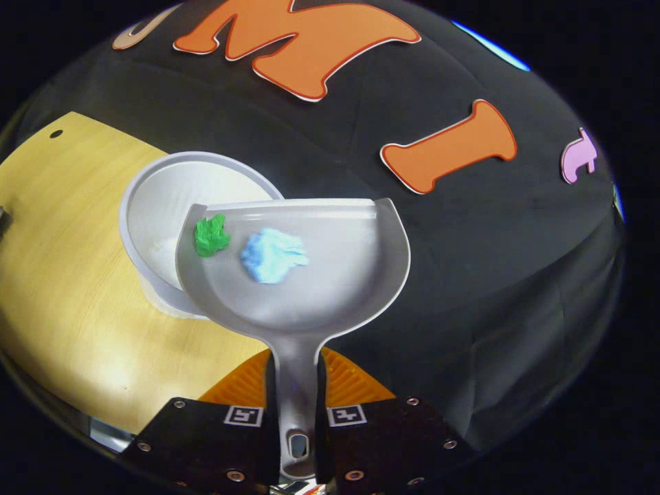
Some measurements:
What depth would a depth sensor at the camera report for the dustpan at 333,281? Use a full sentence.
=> The scene depth at the dustpan at 333,281 is 6.5 in.
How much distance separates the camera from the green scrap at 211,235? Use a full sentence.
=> The z-distance from the camera to the green scrap at 211,235 is 6.0 in.
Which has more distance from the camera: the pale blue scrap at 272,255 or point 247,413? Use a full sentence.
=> Looking at point 247,413 and the pale blue scrap at 272,255, the one further back is the pale blue scrap at 272,255.
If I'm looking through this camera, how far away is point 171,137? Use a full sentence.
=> Point 171,137 appears at a camera distance of 13.4 in.
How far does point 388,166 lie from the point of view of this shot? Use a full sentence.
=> The depth of point 388,166 is 14.0 in.
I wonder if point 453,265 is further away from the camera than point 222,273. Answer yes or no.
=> yes
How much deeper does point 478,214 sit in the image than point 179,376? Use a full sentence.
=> Subtracting the depth of point 179,376 from that of point 478,214 gives 6.7 in.
